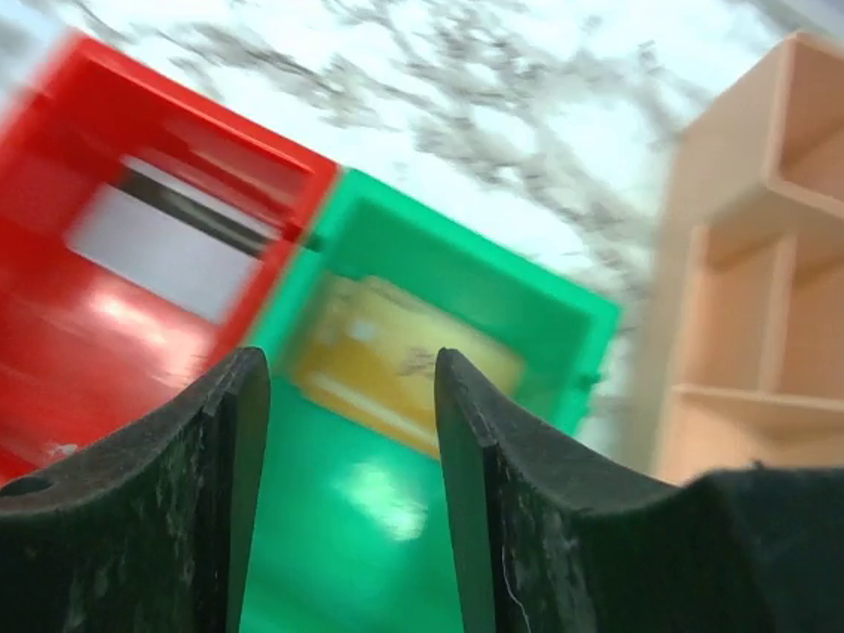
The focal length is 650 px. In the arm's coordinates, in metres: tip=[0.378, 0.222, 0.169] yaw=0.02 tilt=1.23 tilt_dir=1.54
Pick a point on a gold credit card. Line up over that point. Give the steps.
Gold credit card: at (379, 332)
Where the gripper would land: (314, 436)
Offset right in the picture ≈ 0.029 m
Offset up in the picture ≈ 0.047 m
Picture right, in the arm's axes = (cos(yaw), sin(yaw)) = (cos(0.02), sin(0.02)) = (1.000, 0.020)
Picture up, in the arm's axes = (-sin(yaw), cos(yaw)) = (-0.020, 1.000)
Move = offset right × picture right + offset up × picture up = 0.029 × (1.000, 0.020) + 0.047 × (-0.020, 1.000) = (0.028, 0.048) m
Target = tip + move = (0.378, 0.222) + (0.028, 0.048) = (0.406, 0.270) m
Distance to move = √(0.028² + 0.048²) = 0.056 m
Already lined up (within 0.02 m)? 0.056 ≥ 0.02, so no
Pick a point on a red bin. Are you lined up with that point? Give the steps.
Red bin: at (12, 349)
Where the gripper would land: (314, 436)
Offset right in the picture ≈ -0.134 m
Offset up in the picture ≈ 0.036 m
Picture right, in the arm's axes = (cos(yaw), sin(yaw)) = (cos(0.02), sin(0.02)) = (1.000, 0.020)
Picture up, in the arm's axes = (-sin(yaw), cos(yaw)) = (-0.020, 1.000)
Move = offset right × picture right + offset up × picture up = -0.134 × (1.000, 0.020) + 0.036 × (-0.020, 1.000) = (-0.135, 0.033) m
Target = tip + move = (0.378, 0.222) + (-0.135, 0.033) = (0.243, 0.255) m
Distance to move = √((-0.135)² + 0.033²) = 0.139 m
Lined up (within 0.02 m)? 0.139 ≥ 0.02, so no
